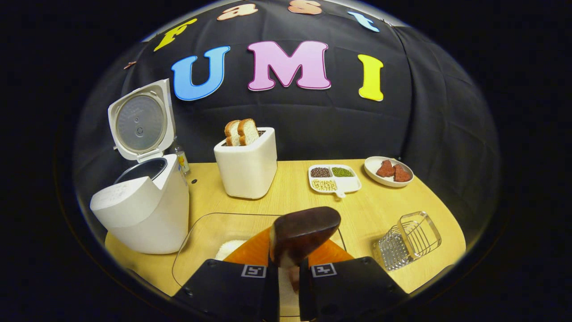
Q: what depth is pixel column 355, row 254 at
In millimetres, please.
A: 193 millimetres.
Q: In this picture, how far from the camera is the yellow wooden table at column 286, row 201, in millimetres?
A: 357 millimetres.
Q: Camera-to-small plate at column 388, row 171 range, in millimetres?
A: 423 millimetres.
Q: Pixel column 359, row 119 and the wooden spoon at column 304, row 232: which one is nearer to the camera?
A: The wooden spoon at column 304, row 232.
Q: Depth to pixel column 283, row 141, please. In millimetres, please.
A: 633 millimetres.
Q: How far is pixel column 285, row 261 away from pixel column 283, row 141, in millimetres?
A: 595 millimetres.
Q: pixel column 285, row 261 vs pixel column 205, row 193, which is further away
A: Pixel column 205, row 193.
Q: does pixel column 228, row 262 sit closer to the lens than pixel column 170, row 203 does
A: Yep.
